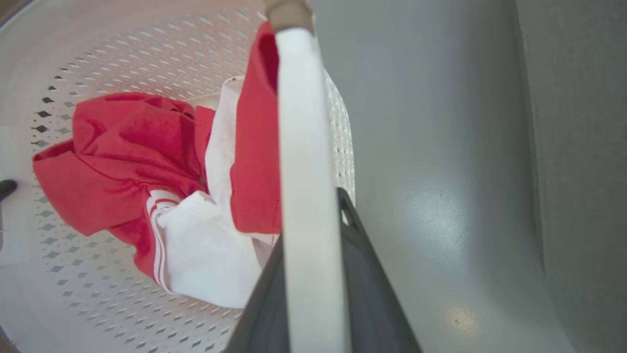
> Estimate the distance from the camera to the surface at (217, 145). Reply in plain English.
That's 17.2 cm.
